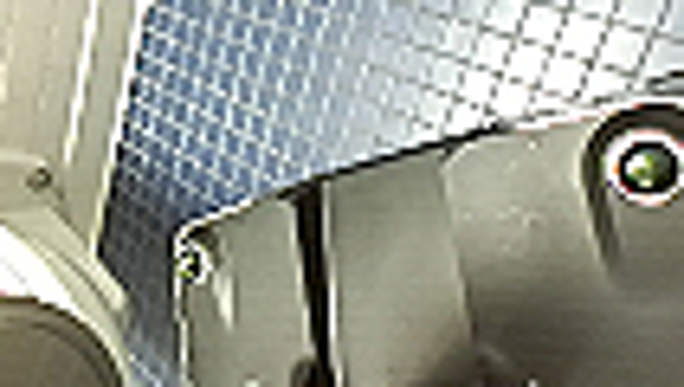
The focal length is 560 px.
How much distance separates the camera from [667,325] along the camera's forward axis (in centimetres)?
42.0

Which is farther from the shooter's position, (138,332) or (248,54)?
(138,332)

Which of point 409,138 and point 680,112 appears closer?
point 680,112

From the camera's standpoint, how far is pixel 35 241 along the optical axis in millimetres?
1090

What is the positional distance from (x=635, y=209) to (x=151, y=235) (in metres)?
1.07

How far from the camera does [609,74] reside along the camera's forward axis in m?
0.69

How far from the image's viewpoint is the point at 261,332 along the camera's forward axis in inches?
26.76

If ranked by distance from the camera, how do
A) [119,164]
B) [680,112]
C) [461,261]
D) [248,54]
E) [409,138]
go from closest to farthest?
[680,112], [461,261], [409,138], [248,54], [119,164]

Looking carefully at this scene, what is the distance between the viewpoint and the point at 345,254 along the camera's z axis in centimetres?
65.1

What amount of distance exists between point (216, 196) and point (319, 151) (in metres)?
0.28

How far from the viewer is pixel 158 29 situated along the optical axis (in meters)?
1.18

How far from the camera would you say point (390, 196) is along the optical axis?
0.62 metres

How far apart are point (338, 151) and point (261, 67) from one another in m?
0.23

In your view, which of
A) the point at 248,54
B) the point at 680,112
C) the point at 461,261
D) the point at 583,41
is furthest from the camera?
the point at 248,54

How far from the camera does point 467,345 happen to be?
545 millimetres

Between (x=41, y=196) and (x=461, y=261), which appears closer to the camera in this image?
(x=461, y=261)

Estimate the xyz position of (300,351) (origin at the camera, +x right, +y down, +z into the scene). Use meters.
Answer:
(-0.047, 0.176, 0.636)

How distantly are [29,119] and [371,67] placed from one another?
2.378 feet

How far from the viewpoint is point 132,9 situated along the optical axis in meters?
1.19

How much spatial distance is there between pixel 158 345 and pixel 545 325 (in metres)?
1.04

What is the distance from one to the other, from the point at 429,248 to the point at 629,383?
0.21 m

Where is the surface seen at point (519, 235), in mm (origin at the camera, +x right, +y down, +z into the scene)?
(153, 36, 488)

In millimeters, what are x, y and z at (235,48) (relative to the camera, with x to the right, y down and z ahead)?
(-202, -276, 1058)
